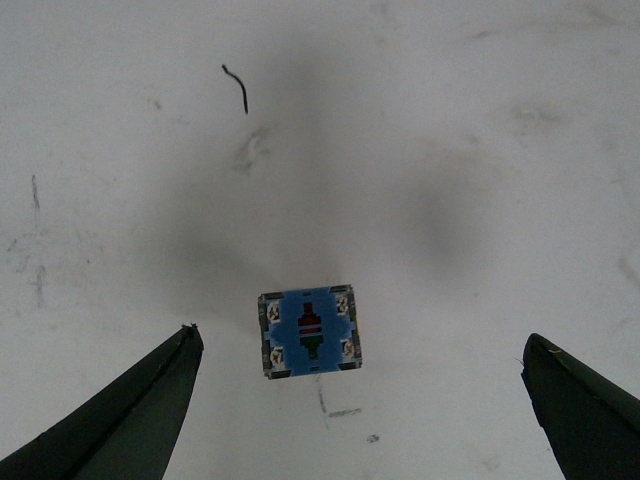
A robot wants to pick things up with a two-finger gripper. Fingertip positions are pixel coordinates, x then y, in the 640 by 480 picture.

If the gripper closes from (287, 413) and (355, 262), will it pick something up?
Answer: Yes

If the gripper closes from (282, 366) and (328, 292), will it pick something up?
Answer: No

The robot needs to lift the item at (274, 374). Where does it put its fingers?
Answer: [[238, 339], [374, 321]]

